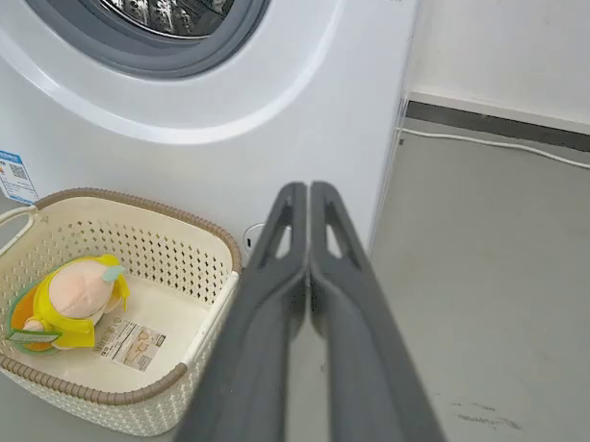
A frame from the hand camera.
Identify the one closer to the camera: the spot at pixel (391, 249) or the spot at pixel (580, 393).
The spot at pixel (580, 393)
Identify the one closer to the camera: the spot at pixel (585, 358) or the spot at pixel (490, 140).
The spot at pixel (585, 358)
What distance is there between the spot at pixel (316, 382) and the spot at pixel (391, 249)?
26.9 centimetres
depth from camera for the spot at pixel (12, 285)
60.1 centimetres
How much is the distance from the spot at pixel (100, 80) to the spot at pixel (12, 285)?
28.1 centimetres
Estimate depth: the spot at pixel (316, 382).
60.8 centimetres
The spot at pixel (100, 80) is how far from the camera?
56.2 centimetres
